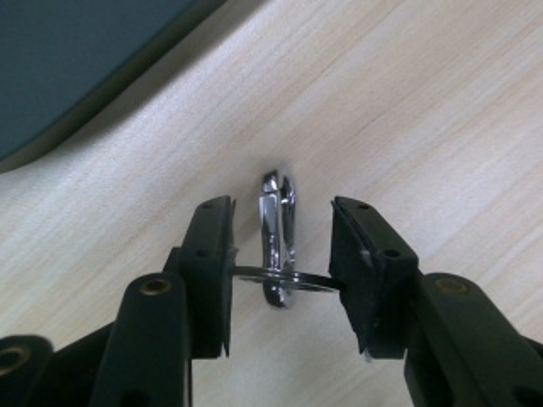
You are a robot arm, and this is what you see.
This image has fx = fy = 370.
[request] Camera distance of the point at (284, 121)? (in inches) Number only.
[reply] 5.2
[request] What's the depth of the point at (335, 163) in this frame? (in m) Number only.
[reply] 0.138
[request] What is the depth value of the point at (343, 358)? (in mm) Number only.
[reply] 155
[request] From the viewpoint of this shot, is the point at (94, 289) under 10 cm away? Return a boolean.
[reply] False
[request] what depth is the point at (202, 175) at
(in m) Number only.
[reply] 0.131
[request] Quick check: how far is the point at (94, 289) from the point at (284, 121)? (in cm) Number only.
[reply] 9.3
